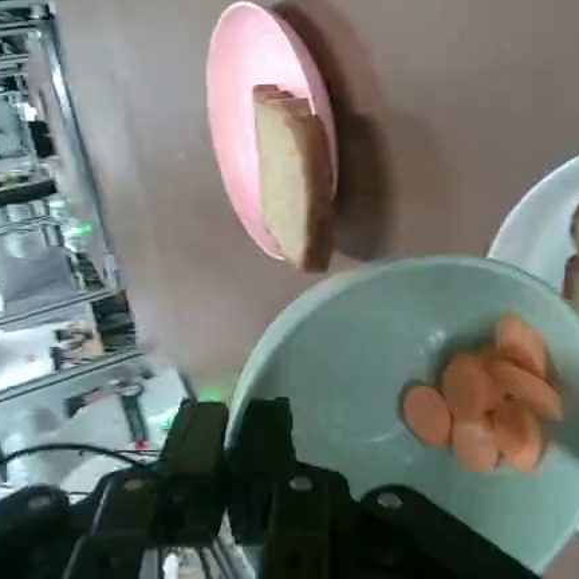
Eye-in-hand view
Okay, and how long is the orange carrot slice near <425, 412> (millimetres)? roughly 22 mm
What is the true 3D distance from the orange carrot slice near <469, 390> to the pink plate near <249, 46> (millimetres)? roughly 324 mm
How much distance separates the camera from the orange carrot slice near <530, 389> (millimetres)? roughly 159 mm
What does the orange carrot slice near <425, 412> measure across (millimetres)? roughly 16 mm
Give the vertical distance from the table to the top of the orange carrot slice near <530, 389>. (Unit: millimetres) roughly 78 mm
